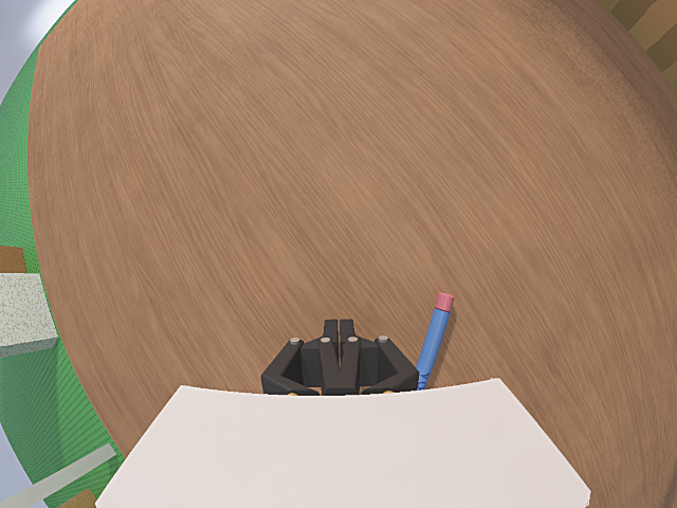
- Would you say the pen @ 434,338 or point 243,222 is farther from the camera?
A. the pen @ 434,338
B. point 243,222
- B
- What's the 3D distance the pen @ 434,338 to point 57,174?
A. 43.3 cm
B. 11.2 cm
C. 22.0 cm
- A
- Give me the difference in range between point 323,57 and point 541,328, the first being farther.
A. 1.7 cm
B. 2.9 cm
- B
